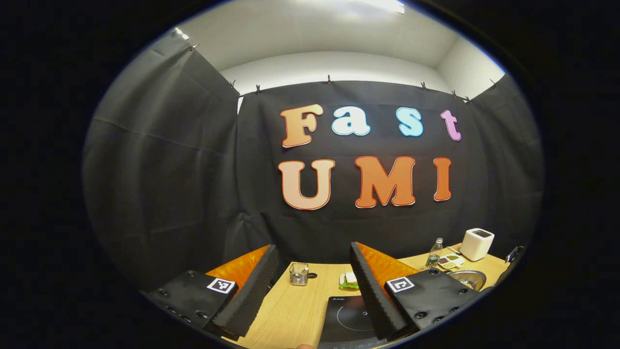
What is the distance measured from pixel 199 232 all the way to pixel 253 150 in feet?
2.03

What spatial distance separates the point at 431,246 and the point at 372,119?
93.1 cm

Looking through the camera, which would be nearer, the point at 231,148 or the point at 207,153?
the point at 207,153

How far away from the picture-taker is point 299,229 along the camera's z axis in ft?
2.55

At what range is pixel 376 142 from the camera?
76.0 centimetres

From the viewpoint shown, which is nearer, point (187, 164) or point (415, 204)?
point (187, 164)

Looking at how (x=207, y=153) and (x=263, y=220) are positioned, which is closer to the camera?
(x=207, y=153)

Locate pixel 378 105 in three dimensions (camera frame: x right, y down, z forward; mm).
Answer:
(422, -487, 794)

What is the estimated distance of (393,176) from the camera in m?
0.71

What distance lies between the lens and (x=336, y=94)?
2.817 ft

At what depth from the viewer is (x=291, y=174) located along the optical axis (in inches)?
32.43

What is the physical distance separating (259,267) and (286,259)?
0.82 metres

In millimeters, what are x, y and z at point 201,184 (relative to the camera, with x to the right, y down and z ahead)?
(-509, 45, 599)

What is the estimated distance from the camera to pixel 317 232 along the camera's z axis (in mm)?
754

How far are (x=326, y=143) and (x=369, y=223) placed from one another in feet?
1.74

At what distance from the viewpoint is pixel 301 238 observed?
2.512 feet

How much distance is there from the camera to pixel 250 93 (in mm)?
987

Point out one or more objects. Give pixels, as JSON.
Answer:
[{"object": "cooktop", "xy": [346, 317]}]
